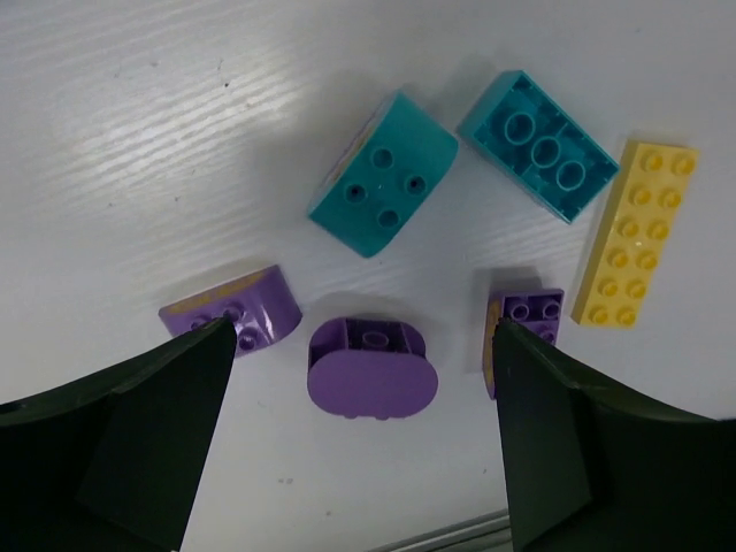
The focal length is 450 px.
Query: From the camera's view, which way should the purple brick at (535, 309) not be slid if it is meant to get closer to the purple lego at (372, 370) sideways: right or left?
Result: right
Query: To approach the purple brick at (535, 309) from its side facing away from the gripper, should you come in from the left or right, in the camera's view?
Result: right
